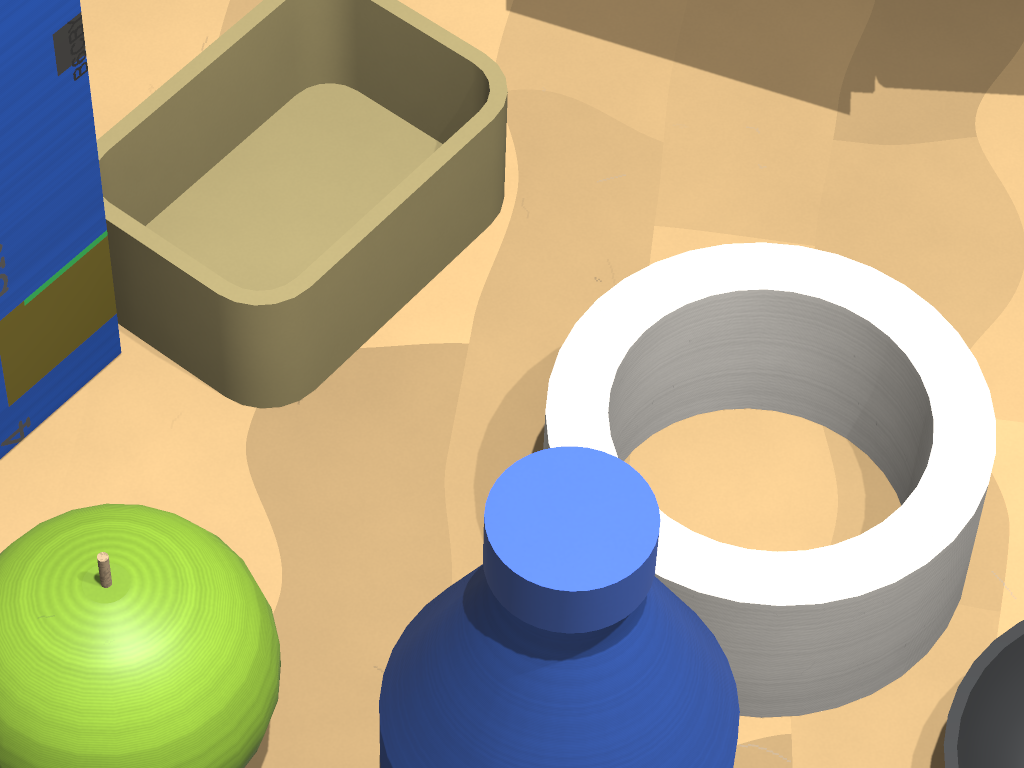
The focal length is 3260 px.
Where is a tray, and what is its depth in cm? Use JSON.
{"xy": [293, 184], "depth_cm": 86.0}
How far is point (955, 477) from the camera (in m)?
0.752
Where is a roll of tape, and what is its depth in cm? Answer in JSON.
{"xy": [826, 374], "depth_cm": 80.4}
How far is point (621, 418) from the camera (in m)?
0.793
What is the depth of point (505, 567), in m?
0.550
